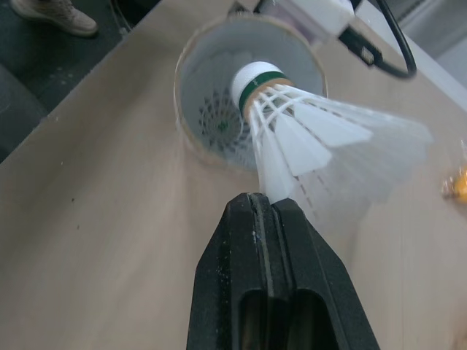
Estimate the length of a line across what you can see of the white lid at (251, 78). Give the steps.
Physical span: about 2.3 cm
Endpoints: (231, 94), (270, 63)
Span in pixels = sqrt((270 - 231)^2 + (94 - 63)^2) = 50 px
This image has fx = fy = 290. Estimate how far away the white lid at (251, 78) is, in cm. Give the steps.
Depth = focal length * physical span / span in pixels = 290 * 2.3 / 50 = 13.3 cm
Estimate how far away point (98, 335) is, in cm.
16.8
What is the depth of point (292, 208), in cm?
7.6
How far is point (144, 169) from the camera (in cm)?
22.3
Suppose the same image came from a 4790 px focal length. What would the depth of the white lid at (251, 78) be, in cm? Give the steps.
Depth = focal length * physical span / span in pixels = 4790 * 2.3 / 50 = 220.3 cm
